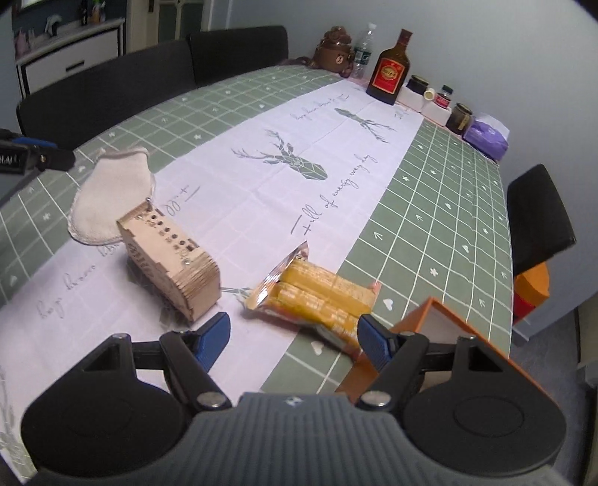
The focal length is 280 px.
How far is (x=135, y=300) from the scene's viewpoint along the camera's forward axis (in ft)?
0.835

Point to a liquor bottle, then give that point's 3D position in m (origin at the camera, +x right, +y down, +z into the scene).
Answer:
(389, 75), at (0.272, -0.511, 0.661)

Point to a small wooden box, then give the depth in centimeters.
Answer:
(168, 258), 21.3 centimeters

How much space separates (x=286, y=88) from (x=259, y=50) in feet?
0.687

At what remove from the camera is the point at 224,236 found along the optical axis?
327 mm

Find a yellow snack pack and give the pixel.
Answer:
[321, 295]

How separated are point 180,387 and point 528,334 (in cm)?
173.3

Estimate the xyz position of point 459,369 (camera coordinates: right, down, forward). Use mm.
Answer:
(46, 33, 64)

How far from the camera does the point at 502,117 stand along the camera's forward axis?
25.93 inches

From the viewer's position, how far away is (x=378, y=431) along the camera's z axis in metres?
0.045

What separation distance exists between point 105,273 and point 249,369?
19.1cm

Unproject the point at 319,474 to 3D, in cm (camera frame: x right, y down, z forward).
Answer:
(0.4, 3.7, 3.6)

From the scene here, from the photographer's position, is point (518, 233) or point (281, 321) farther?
point (518, 233)

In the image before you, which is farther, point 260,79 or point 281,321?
point 260,79

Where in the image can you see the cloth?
(112, 194)

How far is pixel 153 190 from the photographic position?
13.62 inches

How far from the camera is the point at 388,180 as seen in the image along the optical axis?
47.1 centimetres

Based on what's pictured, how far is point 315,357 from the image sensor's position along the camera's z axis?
263 millimetres

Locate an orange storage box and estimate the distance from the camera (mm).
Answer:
(441, 318), 191 mm

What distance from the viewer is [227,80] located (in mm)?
604

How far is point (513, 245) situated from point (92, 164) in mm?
851

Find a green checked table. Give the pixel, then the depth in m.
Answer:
(430, 187), 0.493 m

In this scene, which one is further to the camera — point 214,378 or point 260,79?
point 260,79
